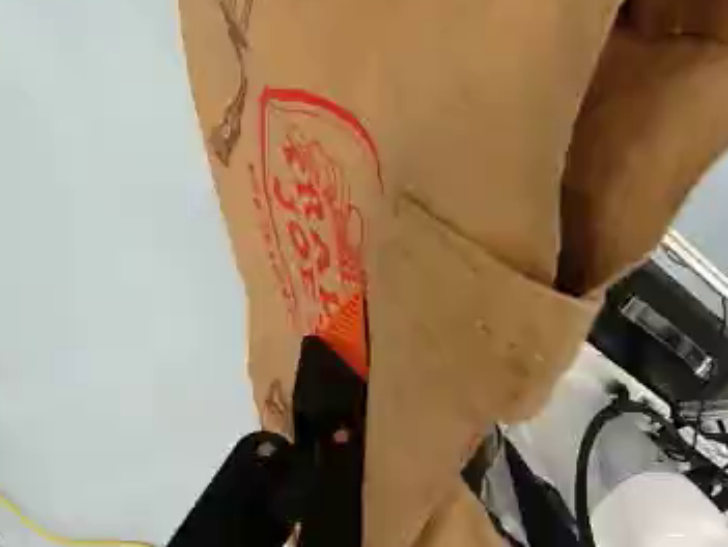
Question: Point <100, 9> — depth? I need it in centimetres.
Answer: 94.8

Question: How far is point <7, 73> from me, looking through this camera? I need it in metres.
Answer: 0.976

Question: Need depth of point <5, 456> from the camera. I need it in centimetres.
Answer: 126.8

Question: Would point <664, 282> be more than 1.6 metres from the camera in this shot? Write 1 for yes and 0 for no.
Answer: 0

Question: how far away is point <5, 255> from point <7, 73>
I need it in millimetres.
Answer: 391

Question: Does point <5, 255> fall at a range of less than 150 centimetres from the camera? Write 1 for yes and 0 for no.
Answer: 1

